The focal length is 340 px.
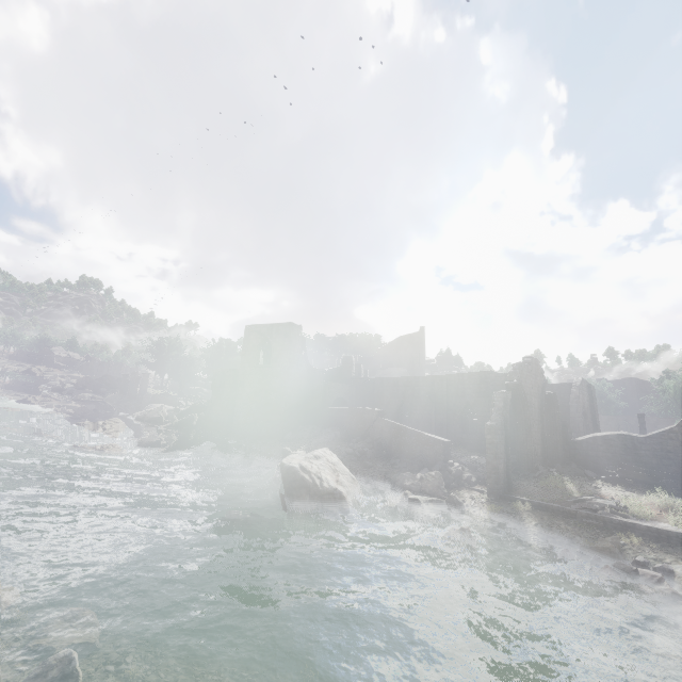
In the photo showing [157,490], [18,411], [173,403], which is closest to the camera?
[157,490]

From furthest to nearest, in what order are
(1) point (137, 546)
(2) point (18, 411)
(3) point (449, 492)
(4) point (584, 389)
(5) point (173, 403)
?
1. (5) point (173, 403)
2. (2) point (18, 411)
3. (4) point (584, 389)
4. (3) point (449, 492)
5. (1) point (137, 546)

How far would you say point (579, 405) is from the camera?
29.8 m

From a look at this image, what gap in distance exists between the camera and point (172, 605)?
32.0 feet

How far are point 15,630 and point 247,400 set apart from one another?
87.0 ft

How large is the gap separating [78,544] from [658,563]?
20.7m

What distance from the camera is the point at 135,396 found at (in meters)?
56.5

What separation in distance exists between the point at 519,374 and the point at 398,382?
17.3m

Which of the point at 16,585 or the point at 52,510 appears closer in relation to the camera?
the point at 16,585

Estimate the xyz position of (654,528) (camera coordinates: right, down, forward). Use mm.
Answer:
(12187, 7263, 13242)

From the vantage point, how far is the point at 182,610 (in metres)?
9.65

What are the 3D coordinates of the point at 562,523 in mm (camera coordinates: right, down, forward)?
(9767, 8073, 15062)

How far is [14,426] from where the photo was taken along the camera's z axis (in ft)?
106

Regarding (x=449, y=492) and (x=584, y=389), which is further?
(x=584, y=389)

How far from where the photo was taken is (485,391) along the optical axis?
30844mm

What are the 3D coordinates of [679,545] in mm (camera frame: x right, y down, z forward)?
(12557, 7574, 12656)

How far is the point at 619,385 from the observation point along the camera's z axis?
58000 millimetres

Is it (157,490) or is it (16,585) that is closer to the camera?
(16,585)

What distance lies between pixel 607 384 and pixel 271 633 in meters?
58.5

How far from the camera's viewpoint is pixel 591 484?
19.8 metres

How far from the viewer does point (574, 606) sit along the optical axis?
10664 millimetres

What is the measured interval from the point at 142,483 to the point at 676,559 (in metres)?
26.6

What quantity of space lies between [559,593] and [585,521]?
15.7 feet
